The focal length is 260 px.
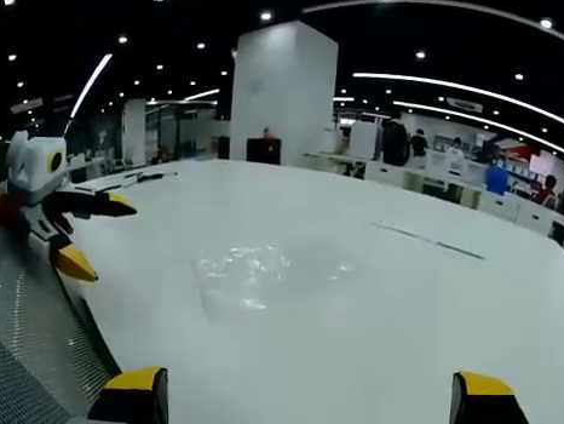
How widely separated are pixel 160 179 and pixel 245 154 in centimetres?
187.9

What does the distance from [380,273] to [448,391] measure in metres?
0.228

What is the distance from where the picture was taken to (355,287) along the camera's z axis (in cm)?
33.4

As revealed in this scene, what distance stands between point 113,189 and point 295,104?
2168mm

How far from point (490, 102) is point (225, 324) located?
5.571 meters

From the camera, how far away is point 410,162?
2232 millimetres

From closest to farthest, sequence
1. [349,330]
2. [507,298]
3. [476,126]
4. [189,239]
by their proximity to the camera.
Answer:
[349,330] → [507,298] → [189,239] → [476,126]

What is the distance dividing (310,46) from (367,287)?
3001mm

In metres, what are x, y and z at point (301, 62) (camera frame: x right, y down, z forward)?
(0.176, -1.687, 2.513)

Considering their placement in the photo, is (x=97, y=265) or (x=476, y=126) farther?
(x=476, y=126)

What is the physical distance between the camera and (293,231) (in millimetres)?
526

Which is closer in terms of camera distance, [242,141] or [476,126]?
[242,141]

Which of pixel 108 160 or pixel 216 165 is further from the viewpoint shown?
pixel 108 160

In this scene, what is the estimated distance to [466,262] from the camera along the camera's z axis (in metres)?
0.414

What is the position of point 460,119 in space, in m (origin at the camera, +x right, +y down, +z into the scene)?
(3.781, -2.218, 4.367)

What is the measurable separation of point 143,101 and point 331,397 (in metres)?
6.377

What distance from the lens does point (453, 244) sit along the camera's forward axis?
19.72 inches

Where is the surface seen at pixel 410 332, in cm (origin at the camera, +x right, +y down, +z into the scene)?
(14.7, 13.5, 24.2)

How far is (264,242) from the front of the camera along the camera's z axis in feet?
1.539

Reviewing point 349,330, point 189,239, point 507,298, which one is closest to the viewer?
point 349,330

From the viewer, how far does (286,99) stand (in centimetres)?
254.8

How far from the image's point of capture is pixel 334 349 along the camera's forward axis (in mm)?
224

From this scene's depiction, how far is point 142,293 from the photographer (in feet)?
0.973
